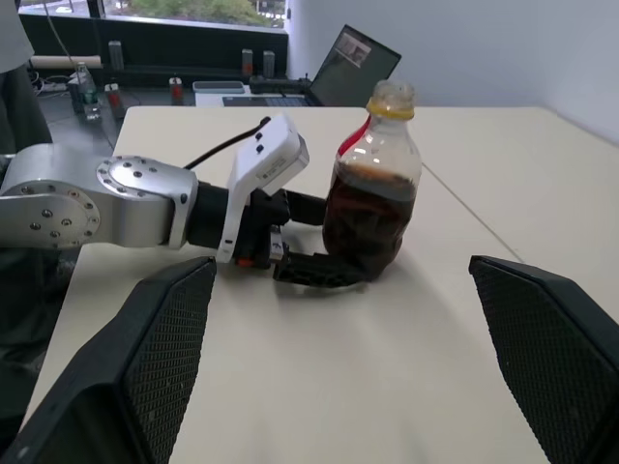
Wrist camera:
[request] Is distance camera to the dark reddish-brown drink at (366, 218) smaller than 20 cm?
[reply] no
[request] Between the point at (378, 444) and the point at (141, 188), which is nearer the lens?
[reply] point at (378, 444)
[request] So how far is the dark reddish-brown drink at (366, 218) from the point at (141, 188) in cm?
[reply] 16.0
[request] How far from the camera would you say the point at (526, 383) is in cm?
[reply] 7.8
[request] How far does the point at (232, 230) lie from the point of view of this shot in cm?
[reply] 27.8
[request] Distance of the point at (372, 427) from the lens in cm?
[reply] 22.8
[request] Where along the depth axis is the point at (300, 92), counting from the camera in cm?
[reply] 104.4
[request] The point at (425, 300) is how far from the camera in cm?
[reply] 31.7
